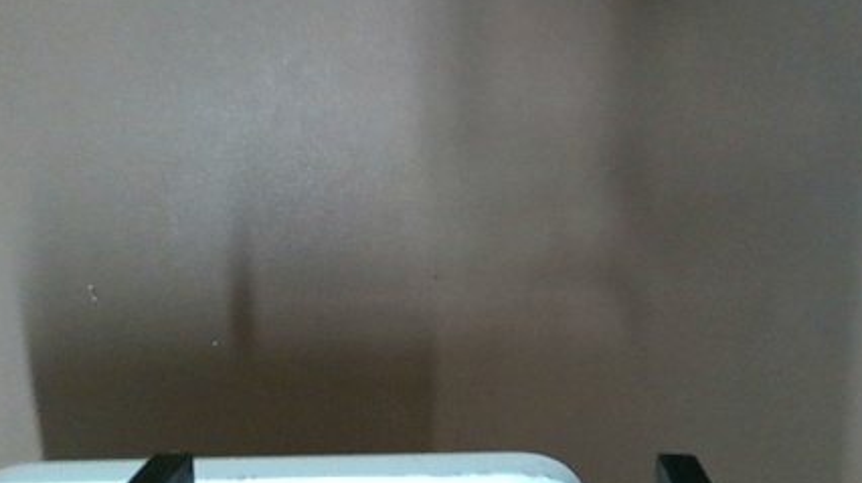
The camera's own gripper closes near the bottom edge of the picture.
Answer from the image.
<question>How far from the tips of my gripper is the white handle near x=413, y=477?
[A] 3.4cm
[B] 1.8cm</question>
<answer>[A]</answer>
